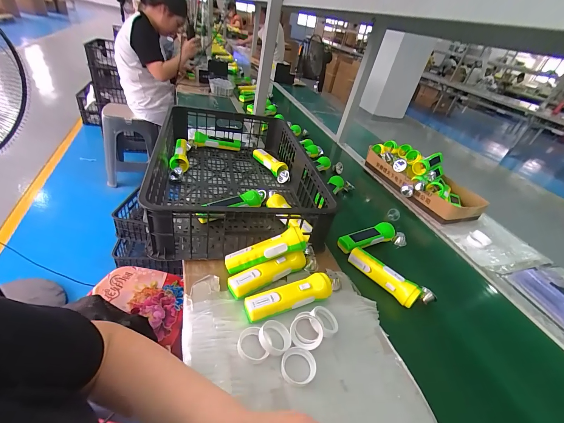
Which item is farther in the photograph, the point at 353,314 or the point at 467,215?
the point at 467,215

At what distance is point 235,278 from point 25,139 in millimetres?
1836

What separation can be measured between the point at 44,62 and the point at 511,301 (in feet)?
8.322

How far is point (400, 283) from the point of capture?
21.13 inches

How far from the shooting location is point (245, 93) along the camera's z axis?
3.598 feet

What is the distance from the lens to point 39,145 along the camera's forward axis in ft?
5.044

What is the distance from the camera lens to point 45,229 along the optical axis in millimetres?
1383

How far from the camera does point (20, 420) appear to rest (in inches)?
6.74

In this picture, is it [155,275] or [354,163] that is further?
[354,163]

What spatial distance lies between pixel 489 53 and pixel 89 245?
3.082 m

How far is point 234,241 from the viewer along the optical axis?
23.13 inches

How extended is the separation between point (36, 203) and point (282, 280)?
1.531 m

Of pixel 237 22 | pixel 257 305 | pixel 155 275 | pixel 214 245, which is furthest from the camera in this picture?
pixel 237 22

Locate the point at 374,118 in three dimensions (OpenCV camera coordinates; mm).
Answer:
(817, -829, 2378)

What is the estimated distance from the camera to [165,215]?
44.3 centimetres

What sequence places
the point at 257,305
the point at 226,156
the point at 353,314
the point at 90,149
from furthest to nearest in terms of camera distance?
the point at 90,149, the point at 226,156, the point at 353,314, the point at 257,305

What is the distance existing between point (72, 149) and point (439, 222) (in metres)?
1.718

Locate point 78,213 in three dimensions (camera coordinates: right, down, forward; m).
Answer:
(-1.074, 0.013, 1.394)

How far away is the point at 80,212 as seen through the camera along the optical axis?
1.394 m

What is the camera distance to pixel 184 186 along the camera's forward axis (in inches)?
26.28

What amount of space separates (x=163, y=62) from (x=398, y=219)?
3.105 feet

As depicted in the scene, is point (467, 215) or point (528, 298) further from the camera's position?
point (467, 215)

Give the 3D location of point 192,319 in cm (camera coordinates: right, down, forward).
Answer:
(-14.5, 17.6, 43.0)
